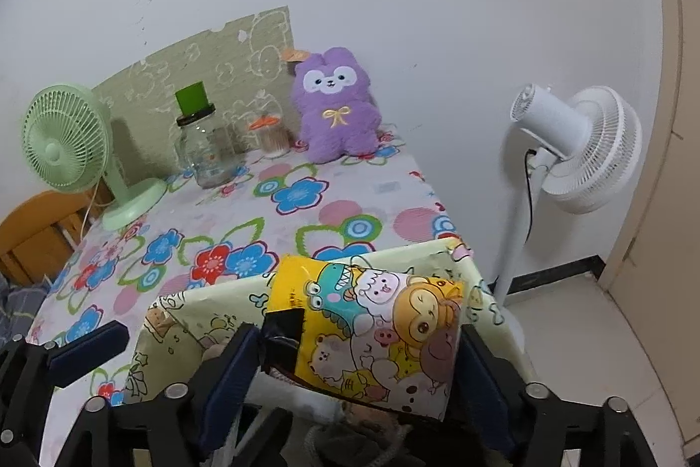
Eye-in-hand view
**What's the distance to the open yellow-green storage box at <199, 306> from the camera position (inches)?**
6.5 inches, roughly.

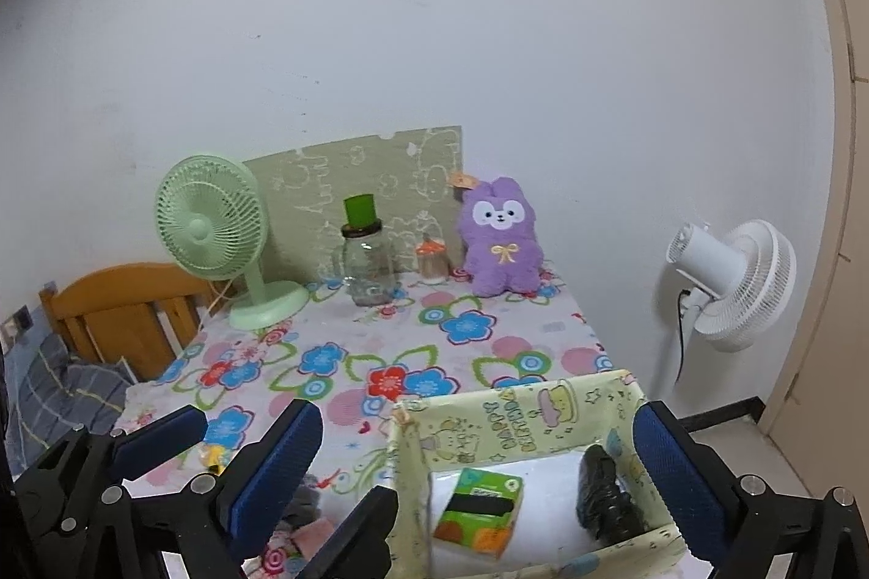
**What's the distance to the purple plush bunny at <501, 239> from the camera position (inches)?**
24.8 inches, roughly.

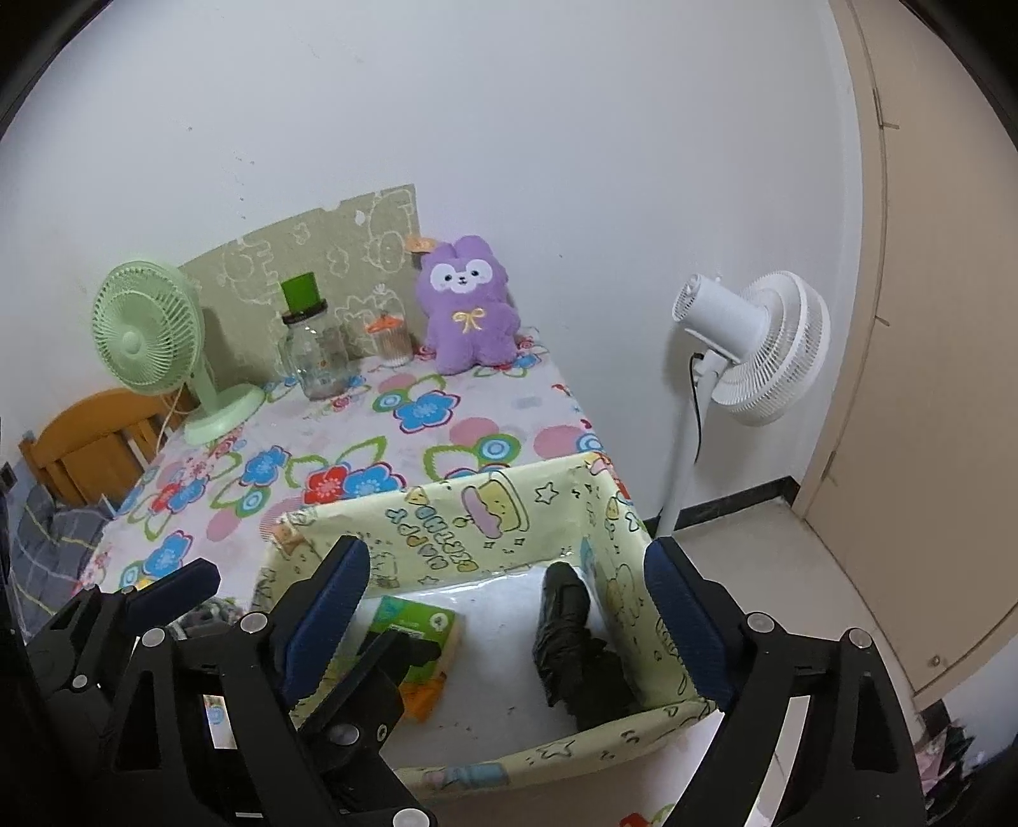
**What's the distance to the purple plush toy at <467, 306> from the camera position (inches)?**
20.8 inches, roughly.

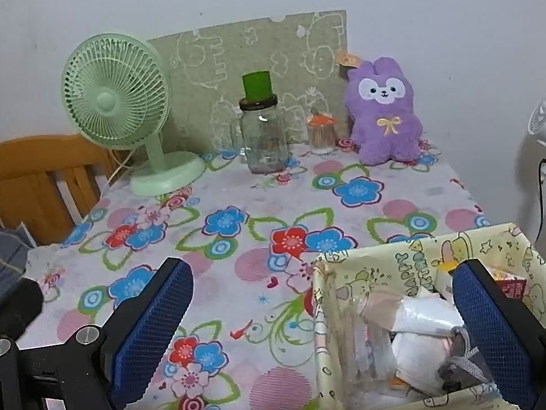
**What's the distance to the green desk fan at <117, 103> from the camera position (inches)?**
19.5 inches, roughly.

